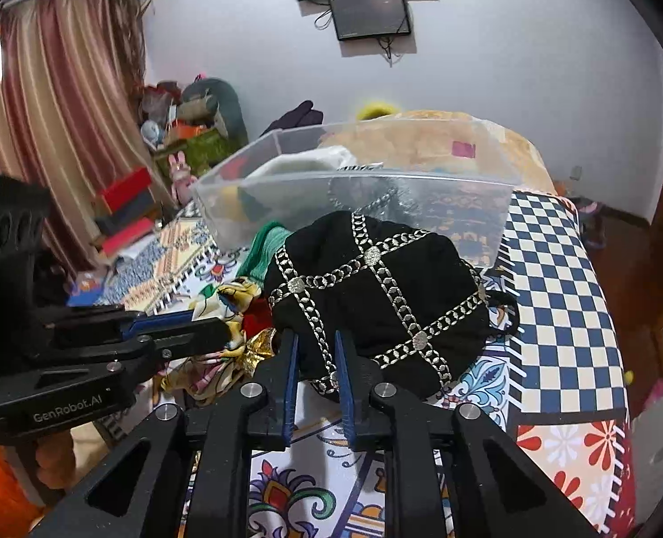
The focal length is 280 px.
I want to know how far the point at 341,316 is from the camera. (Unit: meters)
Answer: It's 0.127 m away.
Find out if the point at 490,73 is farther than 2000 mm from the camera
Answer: nope
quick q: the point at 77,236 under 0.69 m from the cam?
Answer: nope
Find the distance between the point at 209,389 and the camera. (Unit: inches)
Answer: The camera is 5.0 in from the point at 209,389.
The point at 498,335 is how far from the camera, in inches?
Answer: Roughly 5.6 in from the viewpoint.
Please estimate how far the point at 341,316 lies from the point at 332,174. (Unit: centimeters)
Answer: I'd say 9.3 cm.
